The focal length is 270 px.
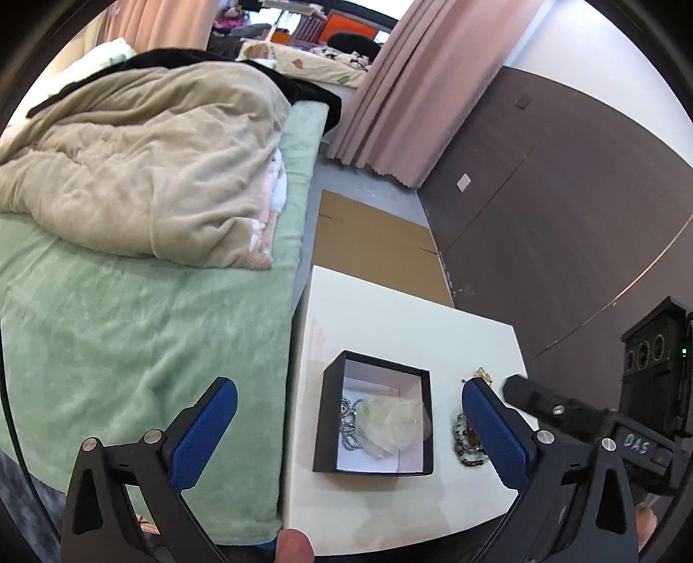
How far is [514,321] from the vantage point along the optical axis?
0.84 metres

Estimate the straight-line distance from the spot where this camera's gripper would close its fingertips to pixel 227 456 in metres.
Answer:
0.17

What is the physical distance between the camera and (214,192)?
0.31 m

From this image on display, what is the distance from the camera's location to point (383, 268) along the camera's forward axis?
3.761 feet

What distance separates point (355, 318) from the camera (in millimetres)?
354

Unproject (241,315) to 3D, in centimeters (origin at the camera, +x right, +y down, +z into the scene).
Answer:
(-12.5, 1.6, 29.4)

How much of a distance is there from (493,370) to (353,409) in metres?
0.28

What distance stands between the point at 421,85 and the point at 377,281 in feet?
3.86

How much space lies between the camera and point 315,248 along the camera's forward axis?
1.05 meters

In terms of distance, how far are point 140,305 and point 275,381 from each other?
181mm

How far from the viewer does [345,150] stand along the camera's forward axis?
1439 millimetres

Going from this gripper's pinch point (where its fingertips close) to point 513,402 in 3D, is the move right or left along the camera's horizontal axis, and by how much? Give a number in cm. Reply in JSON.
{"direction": "right", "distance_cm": 9.8}

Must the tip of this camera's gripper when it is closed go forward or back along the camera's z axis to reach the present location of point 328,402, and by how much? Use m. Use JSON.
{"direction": "forward", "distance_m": 0.113}

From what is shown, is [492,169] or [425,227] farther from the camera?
[425,227]

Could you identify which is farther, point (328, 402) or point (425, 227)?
point (425, 227)

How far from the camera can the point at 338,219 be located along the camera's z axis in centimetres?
122.8

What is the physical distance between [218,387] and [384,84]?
158.6 centimetres

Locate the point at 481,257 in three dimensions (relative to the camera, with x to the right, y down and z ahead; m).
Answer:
(0.595, -0.198, 1.083)

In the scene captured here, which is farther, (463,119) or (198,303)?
(463,119)

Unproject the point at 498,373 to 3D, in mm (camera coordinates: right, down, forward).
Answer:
(265, 128, 407)

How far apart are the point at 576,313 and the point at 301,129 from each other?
1028 mm

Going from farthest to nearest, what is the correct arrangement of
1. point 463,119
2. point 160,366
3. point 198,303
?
1. point 463,119
2. point 198,303
3. point 160,366

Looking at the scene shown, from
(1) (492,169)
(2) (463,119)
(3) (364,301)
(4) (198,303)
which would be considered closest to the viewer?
(4) (198,303)

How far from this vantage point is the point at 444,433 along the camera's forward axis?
0.30 metres

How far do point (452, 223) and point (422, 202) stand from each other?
17.42 inches

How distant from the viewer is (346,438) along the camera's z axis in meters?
0.25

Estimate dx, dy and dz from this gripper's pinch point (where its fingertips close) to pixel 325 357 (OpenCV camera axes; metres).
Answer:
(-0.026, 0.031, 0.173)
